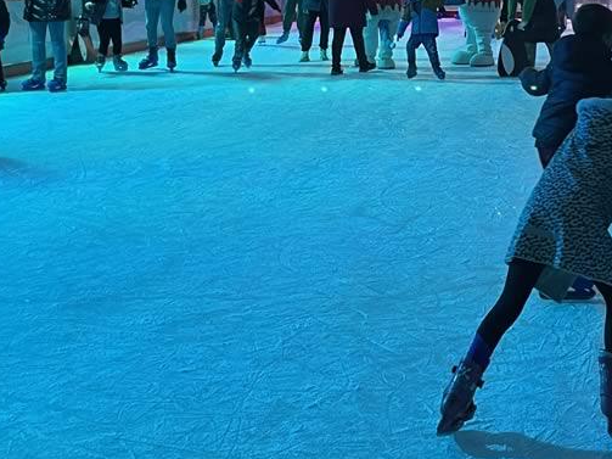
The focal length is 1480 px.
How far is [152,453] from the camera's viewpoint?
3.44 meters

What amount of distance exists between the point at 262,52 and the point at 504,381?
43.7 feet

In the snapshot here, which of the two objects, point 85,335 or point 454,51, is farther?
point 454,51

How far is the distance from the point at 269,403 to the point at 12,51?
10934mm

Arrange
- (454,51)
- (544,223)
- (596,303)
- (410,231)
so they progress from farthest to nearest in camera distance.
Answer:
(454,51) > (410,231) > (596,303) > (544,223)

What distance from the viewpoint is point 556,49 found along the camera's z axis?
13.8 ft

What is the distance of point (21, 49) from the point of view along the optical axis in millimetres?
14415

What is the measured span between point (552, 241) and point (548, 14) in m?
9.26

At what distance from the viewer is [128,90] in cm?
1244

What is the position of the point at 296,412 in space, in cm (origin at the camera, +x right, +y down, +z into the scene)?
(-2, 46, 373)

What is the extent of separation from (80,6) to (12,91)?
303 centimetres

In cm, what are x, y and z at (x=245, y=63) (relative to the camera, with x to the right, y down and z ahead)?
(-59, -163, 1469)

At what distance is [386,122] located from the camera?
393 inches

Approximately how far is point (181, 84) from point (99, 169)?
5052 millimetres

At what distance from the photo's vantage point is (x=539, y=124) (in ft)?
13.7

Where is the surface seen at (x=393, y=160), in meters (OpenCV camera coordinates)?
(0.49, -0.38, 8.20)

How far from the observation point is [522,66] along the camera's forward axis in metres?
13.0

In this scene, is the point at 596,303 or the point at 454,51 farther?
the point at 454,51

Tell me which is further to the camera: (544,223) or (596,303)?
(596,303)

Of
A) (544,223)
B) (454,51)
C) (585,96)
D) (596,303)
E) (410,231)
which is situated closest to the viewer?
(544,223)

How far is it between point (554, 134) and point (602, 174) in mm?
908

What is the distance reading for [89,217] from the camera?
6628mm

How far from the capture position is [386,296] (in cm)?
499
